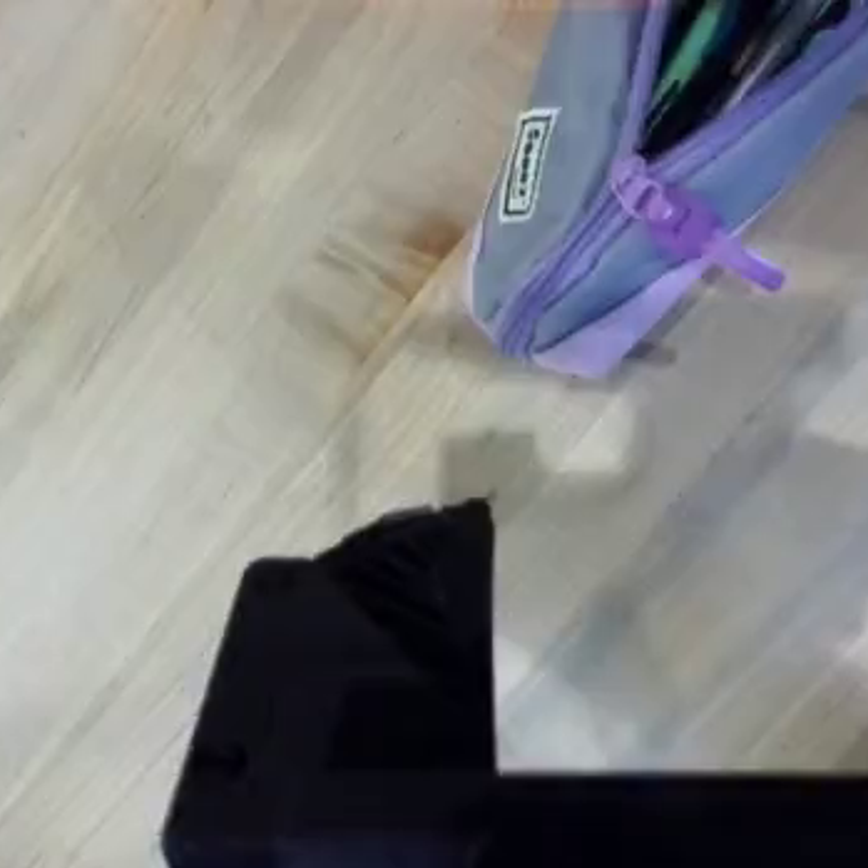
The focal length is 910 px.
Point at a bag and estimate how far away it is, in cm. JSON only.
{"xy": [615, 215], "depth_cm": 28.1}
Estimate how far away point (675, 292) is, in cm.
34.0
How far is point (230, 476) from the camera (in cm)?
39.5
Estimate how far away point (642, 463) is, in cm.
37.7
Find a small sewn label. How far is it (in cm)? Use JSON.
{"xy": [533, 135], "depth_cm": 31.7}
